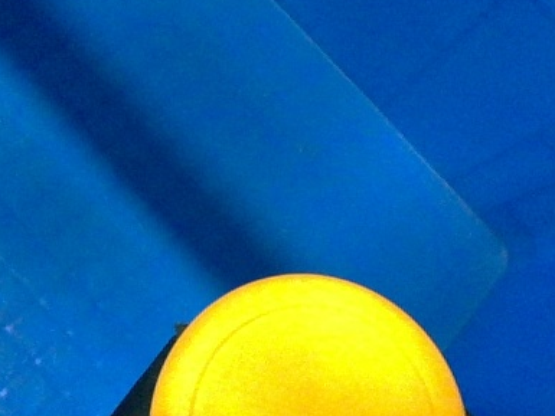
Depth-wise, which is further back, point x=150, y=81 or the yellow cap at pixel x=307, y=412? point x=150, y=81
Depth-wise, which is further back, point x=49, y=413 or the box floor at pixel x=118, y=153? box floor at pixel x=118, y=153
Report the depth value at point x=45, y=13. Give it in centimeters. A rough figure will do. 32
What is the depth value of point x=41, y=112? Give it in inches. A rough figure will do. 12
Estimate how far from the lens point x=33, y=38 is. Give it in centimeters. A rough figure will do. 32
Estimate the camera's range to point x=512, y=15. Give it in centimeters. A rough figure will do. 26
